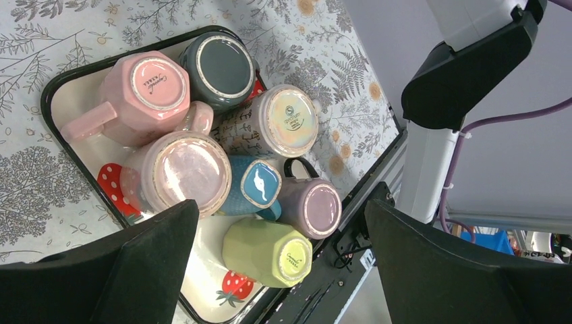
Tell me whether the tray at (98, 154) or the blue mug at (257, 179) is closer to the end effector's fingertips.

blue mug

Give the lateral move that would center the gripper on the purple mug at (308, 197). Give it in cm.

right by 3.0

sideways move needed to align with the pink mug at (141, 109), in cm?

left by 12.4

Along the approach direction, how far is the pink mug at (141, 109) past the fingertips, in cm? Just the number.

11.5

gripper pushed 20 cm where it points... still short of the purple mug at (308, 197)? (Y/N)

N

